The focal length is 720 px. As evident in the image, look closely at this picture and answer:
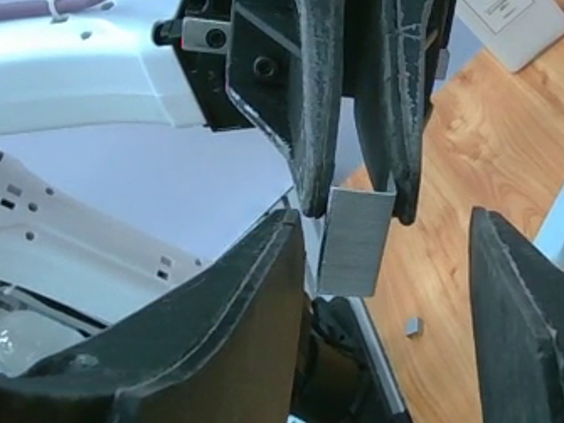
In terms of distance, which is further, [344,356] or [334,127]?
[344,356]

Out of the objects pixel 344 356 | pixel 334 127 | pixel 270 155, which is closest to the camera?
pixel 334 127

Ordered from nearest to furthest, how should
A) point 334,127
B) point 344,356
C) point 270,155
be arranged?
point 334,127 < point 344,356 < point 270,155

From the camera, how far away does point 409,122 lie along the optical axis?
139mm

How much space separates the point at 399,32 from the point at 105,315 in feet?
1.255

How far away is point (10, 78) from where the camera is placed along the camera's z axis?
0.346 meters

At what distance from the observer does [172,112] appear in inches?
13.21

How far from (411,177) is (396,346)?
495 millimetres

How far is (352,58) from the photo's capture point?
0.162 meters

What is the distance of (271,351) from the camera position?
0.112 meters

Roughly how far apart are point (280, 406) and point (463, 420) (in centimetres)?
44.0

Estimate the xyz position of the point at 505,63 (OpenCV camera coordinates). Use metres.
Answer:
(0.214, -0.141, 0.659)

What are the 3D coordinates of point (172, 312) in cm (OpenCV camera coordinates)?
(-1.3, 1.2, 9.5)

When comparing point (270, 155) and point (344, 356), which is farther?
point (270, 155)

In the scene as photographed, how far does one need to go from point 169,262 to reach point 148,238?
0.86 inches

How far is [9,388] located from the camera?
47 mm

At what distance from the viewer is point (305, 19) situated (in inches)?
5.82

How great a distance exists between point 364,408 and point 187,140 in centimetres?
36.9

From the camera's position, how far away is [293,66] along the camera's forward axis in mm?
192

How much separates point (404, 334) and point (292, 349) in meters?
0.497

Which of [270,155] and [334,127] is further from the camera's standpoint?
[270,155]

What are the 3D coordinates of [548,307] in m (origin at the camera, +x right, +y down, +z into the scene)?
(0.033, 0.012, 0.088)

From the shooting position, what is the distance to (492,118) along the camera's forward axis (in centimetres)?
66.2
